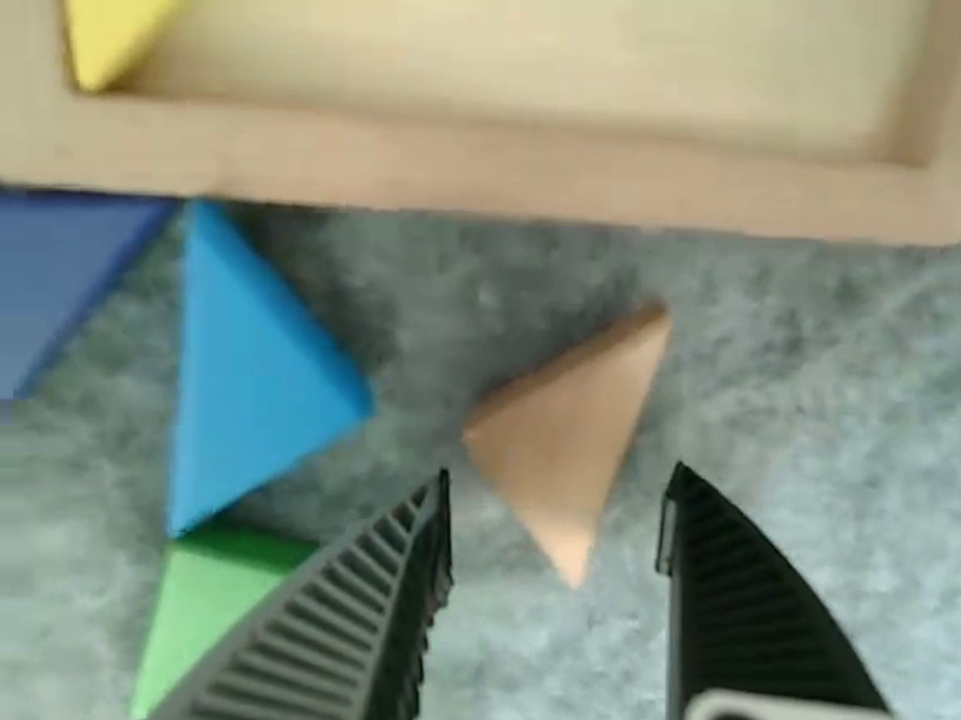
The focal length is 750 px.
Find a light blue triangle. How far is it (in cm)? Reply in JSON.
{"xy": [251, 388], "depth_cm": 9.4}
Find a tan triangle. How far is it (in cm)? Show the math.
Pixel: (569, 429)
Edge pixels: (485, 398), (628, 448)
Span in pixels = √((628 − 485)² + (448 − 398)²) = 151 px
Real span ≈ 2.3 cm
Depth = focal length × real span / span in pixels = 750 × 2.3 / 151 = 11.4 cm
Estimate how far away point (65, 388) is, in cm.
10.8
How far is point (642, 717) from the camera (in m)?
0.147
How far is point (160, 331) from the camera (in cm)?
10.5
